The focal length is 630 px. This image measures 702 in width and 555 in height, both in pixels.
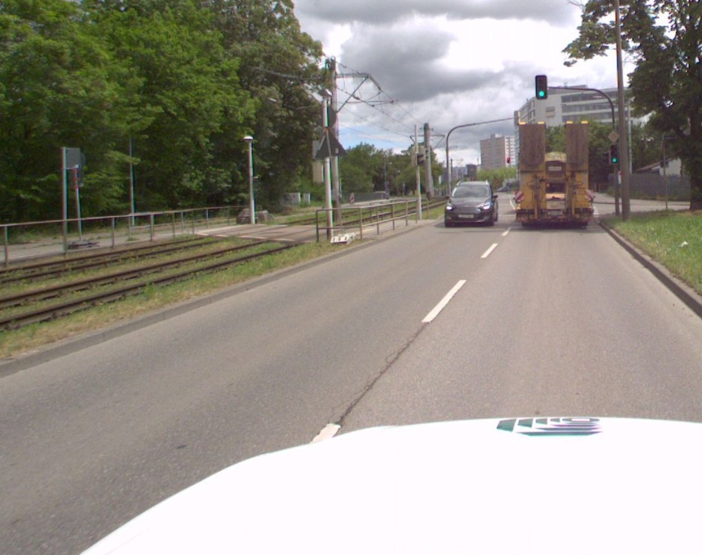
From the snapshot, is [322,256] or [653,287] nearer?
[653,287]

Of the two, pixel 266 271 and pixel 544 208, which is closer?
pixel 266 271

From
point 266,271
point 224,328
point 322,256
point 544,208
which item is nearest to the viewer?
point 224,328

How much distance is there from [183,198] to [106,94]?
1606 centimetres

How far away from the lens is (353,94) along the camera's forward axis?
28087mm

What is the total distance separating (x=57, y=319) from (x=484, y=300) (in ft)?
18.8

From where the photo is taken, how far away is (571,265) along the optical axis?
36.6ft

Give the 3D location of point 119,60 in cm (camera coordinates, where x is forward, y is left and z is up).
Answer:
(3356, 1058, 1041)

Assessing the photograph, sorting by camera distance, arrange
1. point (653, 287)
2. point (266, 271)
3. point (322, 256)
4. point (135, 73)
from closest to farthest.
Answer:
point (653, 287)
point (266, 271)
point (322, 256)
point (135, 73)

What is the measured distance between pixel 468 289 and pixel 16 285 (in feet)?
29.5

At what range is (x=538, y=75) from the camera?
25.2 meters

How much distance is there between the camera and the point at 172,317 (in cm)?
865

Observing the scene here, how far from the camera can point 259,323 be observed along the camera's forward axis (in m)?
8.05

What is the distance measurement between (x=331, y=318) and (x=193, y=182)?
111 ft

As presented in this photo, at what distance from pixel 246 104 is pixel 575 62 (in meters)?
25.6

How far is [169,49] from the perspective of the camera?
117 ft

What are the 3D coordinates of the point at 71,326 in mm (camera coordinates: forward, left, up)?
(8454, 2922, -456)

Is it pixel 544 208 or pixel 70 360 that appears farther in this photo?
pixel 544 208

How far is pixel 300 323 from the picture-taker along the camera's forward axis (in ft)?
26.0

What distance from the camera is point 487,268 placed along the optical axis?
11282 millimetres

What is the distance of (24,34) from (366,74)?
13132 mm

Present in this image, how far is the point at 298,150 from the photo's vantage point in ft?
167

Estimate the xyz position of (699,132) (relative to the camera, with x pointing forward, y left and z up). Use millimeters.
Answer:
(21654, -13426, 5389)
